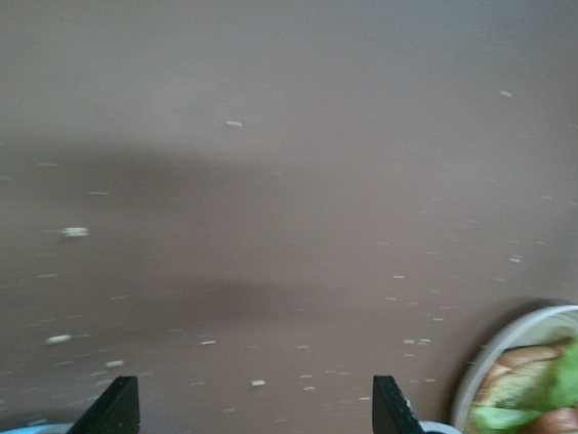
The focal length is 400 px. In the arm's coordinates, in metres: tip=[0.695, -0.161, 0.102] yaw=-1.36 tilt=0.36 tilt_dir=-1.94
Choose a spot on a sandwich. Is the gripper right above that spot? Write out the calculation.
Sandwich: at (541, 396)
Going straight down, the gripper lands at: (216, 282)
Offset right in the image ≈ 0.277 m
Offset up in the image ≈ -0.136 m
Image right, in the arm's axes = (cos(yaw), sin(yaw)) = (cos(-1.36), sin(-1.36)) = (0.209, -0.978)
Image up, in the arm's axes = (-sin(yaw), cos(yaw)) = (0.978, 0.209)
Move = offset right × image right + offset up × image up = 0.277 × (0.209, -0.978) + (-0.136) × (0.978, 0.209) = (-0.075, -0.299) m
Goal = tip + move = (0.695, -0.161) + (-0.075, -0.299) = (0.620, -0.460) m
Length of the move = √((-0.075)² + (-0.299)²) = 0.308 m
Lined up (within 0.02 m)? 0.308 ≥ 0.02, so no
